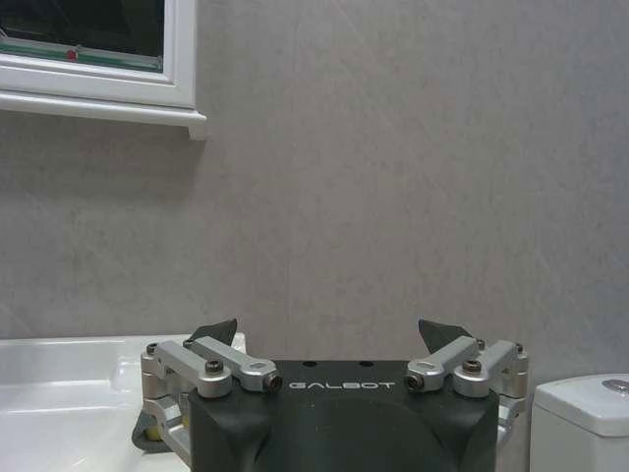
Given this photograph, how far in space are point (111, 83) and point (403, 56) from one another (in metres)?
0.58

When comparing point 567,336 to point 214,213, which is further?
point 567,336

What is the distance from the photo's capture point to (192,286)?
726mm

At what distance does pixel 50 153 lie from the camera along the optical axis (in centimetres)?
66.1

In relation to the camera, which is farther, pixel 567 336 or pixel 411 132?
pixel 567 336

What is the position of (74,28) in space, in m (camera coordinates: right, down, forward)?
(-0.377, -0.339, 0.609)

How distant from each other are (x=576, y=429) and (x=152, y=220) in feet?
3.14

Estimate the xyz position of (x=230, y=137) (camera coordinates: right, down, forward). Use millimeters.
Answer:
(-152, -197, 740)

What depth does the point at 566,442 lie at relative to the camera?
32.01 inches

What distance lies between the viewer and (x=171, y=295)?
0.72 meters

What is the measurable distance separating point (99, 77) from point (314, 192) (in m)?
0.42

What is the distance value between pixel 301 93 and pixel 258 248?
1.061ft

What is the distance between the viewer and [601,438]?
755mm

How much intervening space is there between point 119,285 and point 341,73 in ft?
1.98

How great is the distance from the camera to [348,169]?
2.627ft

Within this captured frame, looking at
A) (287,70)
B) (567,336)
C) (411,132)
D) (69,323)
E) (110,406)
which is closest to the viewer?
(110,406)

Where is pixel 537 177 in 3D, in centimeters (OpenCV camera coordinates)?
(55.0, -14.9, 91.6)

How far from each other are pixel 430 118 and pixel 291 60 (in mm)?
329

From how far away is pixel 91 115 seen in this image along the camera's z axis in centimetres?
58.3

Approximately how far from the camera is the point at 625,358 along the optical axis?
98.5cm

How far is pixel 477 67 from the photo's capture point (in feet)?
2.86

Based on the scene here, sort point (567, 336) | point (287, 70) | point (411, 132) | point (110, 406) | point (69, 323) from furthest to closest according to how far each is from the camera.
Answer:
point (567, 336) → point (411, 132) → point (287, 70) → point (69, 323) → point (110, 406)

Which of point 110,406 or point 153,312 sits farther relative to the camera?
point 153,312
